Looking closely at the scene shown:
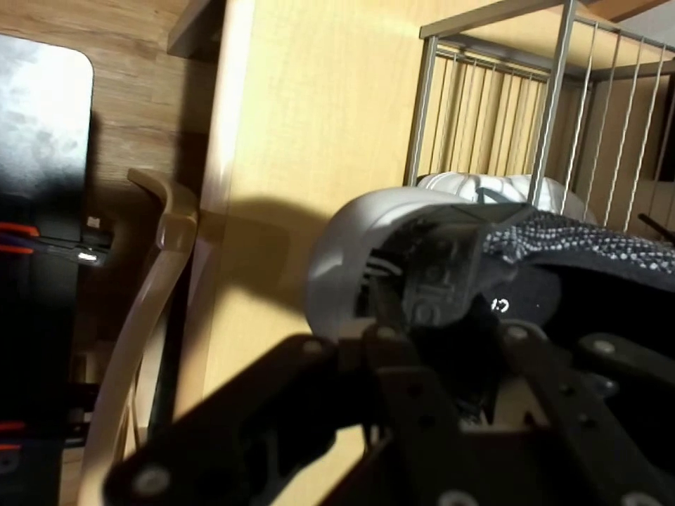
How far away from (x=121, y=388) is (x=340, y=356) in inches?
15.56

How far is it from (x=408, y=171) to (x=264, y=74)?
0.213 m

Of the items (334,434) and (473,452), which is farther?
(334,434)

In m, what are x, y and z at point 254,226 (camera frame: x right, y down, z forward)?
(-0.097, -0.031, 0.597)

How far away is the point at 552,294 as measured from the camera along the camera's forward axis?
0.187 m

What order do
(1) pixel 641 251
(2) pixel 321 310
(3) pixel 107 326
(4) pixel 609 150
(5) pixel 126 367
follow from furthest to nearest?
(3) pixel 107 326 → (4) pixel 609 150 → (5) pixel 126 367 → (2) pixel 321 310 → (1) pixel 641 251

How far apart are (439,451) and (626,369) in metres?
0.057

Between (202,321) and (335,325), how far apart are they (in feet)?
1.425

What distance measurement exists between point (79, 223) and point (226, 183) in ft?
0.530

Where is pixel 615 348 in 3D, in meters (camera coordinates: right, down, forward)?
(0.063, 0.022, 0.119)

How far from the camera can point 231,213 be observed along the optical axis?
0.582 metres

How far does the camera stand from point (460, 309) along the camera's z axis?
0.472ft

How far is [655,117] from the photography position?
858 millimetres

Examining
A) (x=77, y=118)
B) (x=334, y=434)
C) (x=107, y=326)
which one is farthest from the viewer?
(x=107, y=326)

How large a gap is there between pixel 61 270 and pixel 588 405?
22.26 inches

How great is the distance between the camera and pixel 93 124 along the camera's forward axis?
1.208m

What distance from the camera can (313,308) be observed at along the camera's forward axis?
0.656 feet

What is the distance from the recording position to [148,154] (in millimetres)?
1278

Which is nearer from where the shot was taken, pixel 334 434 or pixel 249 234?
pixel 334 434

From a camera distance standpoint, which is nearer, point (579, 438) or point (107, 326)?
point (579, 438)

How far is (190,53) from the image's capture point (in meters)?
1.205

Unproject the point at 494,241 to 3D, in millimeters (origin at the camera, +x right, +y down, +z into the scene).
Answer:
(44, -3, 146)

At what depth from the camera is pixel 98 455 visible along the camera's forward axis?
455 millimetres
